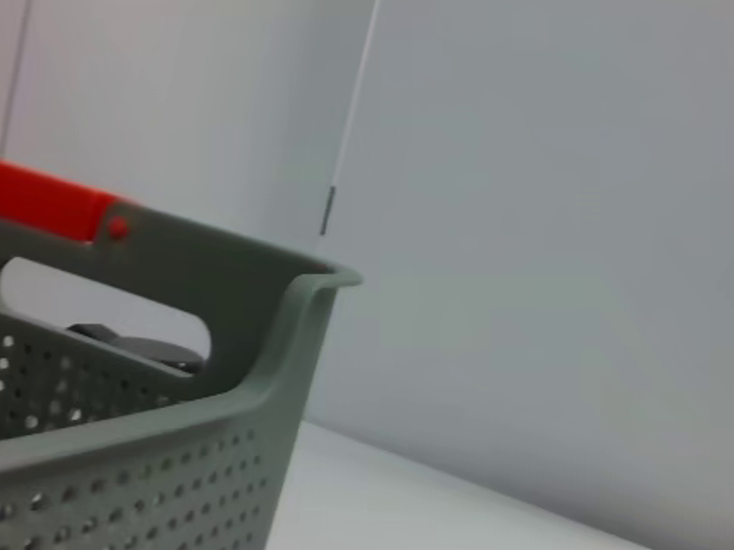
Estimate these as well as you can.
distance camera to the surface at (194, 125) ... 27.5 in
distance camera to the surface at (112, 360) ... 17.1 in
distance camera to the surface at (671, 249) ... 31.6 in
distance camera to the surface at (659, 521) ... 32.0 in
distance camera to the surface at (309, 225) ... 34.6 in
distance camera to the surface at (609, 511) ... 32.5 in
